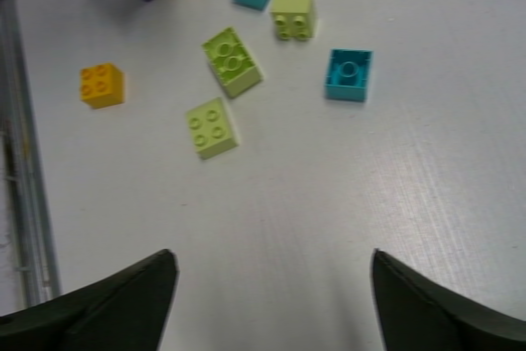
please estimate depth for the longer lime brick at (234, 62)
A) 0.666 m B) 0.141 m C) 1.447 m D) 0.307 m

D)

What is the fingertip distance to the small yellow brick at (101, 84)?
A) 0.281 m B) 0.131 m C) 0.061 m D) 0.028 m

A)

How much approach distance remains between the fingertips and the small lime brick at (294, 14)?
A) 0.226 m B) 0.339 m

A)

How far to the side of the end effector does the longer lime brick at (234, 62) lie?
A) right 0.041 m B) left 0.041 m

B)

